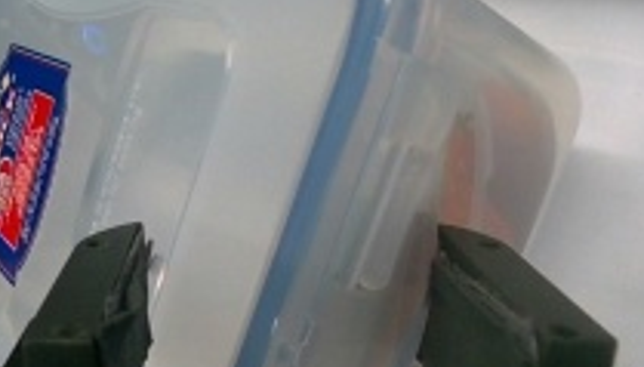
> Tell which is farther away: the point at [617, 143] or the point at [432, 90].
The point at [617, 143].
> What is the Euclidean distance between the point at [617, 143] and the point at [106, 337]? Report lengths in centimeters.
12.5 cm.
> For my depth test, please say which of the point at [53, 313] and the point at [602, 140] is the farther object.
The point at [602, 140].
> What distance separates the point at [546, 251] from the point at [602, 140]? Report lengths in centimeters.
2.7 cm.
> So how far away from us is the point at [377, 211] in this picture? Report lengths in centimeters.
9.1 cm.
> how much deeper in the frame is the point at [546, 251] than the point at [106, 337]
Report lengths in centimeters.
8.6 cm.
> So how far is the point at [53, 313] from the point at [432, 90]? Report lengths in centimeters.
5.6 cm.
